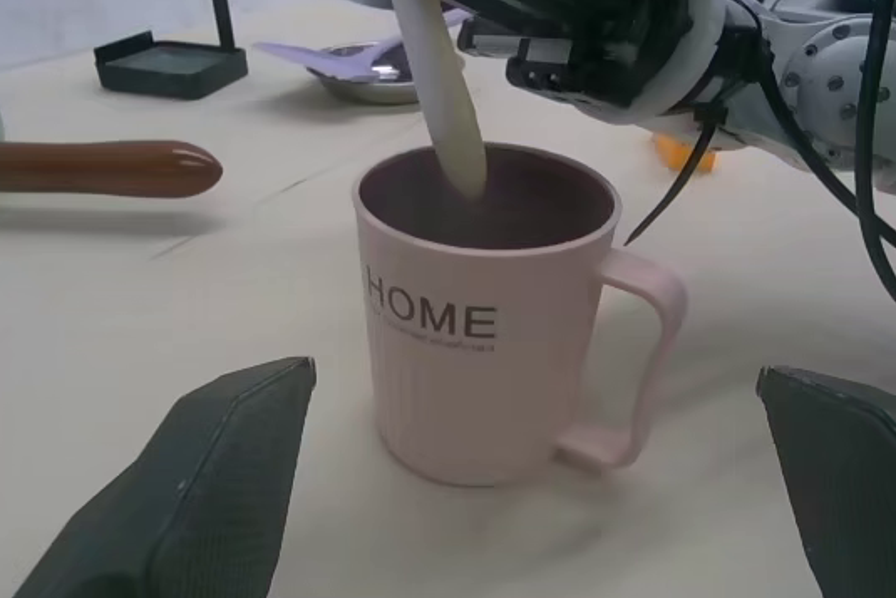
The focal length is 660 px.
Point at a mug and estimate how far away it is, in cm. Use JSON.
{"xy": [484, 287], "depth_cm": 18.1}
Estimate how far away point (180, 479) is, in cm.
6.3
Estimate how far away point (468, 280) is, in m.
0.180
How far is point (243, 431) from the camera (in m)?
0.074
